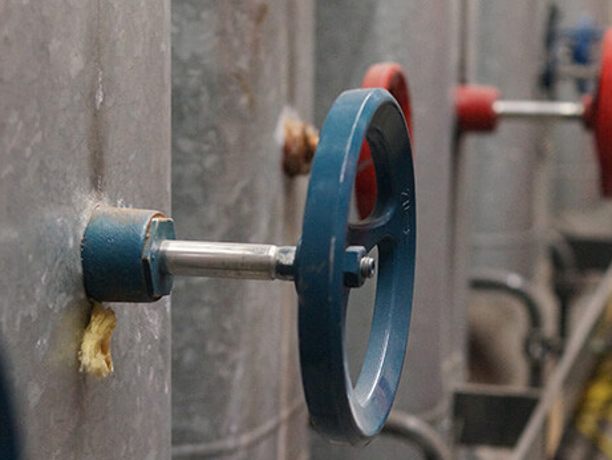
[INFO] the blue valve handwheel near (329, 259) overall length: 0.199 metres
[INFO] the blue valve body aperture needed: 0.056 metres
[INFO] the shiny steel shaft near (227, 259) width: 0.020 metres
